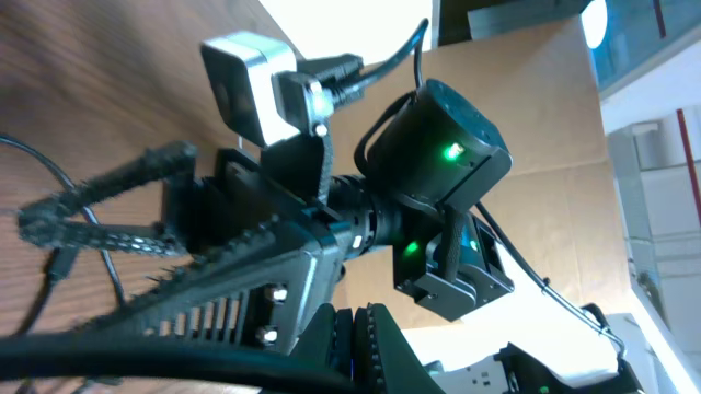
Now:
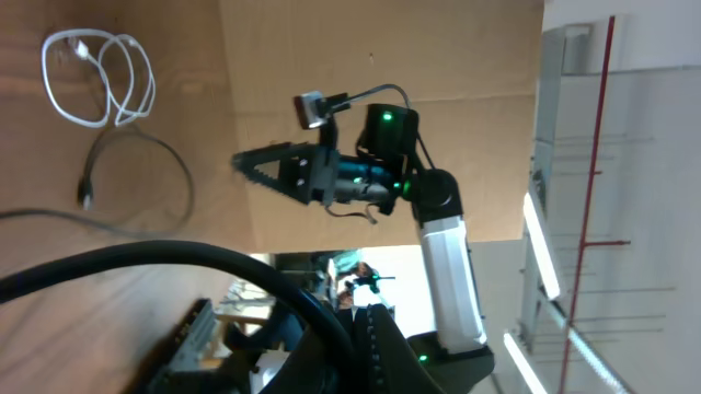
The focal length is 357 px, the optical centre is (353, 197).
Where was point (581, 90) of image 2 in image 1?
[667, 184]
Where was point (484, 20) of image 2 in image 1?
[544, 105]
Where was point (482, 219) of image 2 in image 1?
[582, 289]
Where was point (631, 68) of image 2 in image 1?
out of view
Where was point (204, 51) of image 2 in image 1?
hidden
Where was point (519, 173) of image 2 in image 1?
[612, 239]
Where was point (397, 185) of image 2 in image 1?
moved
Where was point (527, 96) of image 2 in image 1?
[601, 164]
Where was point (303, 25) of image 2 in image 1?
hidden
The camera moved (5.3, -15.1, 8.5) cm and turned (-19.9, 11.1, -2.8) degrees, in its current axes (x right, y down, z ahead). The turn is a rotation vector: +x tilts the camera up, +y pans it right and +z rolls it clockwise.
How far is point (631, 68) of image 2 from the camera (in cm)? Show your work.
Match in image 1: out of view, so can't triangulate
Estimated depth: about 334.8 cm
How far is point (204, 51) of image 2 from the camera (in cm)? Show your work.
Match in image 1: hidden, so can't triangulate
Estimated depth: about 76.5 cm
